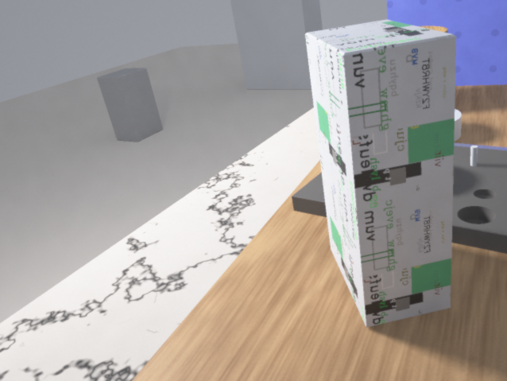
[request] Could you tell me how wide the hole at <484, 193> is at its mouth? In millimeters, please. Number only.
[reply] 13
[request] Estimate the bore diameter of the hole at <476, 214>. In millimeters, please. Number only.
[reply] 21
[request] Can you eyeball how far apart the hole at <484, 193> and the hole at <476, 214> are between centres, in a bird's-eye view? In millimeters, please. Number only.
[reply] 27
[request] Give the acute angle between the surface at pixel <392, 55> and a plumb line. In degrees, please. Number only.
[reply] 0
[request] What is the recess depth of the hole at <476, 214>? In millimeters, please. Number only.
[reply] 10
